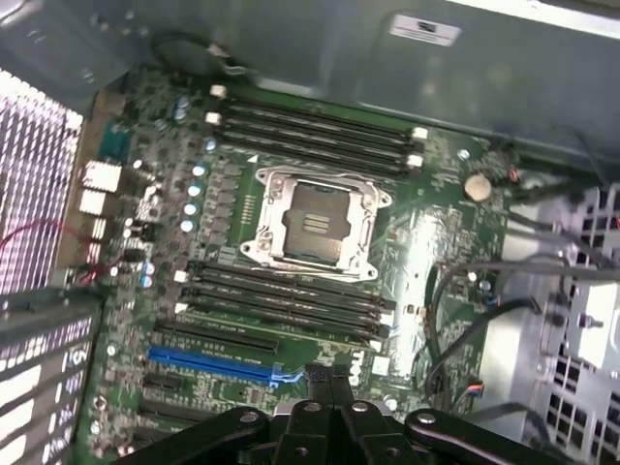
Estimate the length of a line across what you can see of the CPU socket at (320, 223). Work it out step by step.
Real size ≈ 8.4 cm
Endpoints: (260, 212), (371, 233)
Size in pixels = √((371 - 260)² + (233 - 212)²) = 113 px
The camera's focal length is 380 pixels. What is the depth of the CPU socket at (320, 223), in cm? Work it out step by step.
Depth = focal length × real size / size in pixels = 380 × 8.4 / 113 = 28.2 cm
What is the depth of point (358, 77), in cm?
24.6
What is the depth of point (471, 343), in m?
0.289
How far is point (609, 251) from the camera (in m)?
0.275
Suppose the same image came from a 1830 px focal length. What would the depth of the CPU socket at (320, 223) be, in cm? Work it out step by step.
Depth = focal length × real size / size in pixels = 1830 × 8.4 / 113 = 136.0 cm
